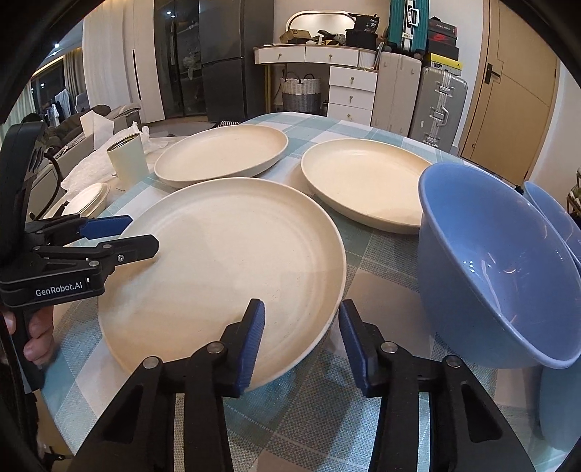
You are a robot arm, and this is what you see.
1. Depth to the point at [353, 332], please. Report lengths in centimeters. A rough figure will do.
About 9 centimeters from the camera.
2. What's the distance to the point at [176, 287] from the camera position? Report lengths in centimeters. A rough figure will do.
About 16 centimeters.
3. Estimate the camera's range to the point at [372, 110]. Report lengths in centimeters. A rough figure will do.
About 151 centimeters.
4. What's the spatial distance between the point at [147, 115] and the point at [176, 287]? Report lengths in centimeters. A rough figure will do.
My estimate is 370 centimeters.
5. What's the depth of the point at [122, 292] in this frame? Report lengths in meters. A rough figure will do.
Estimated at 0.15 meters.
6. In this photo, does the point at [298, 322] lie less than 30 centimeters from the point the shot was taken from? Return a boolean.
true
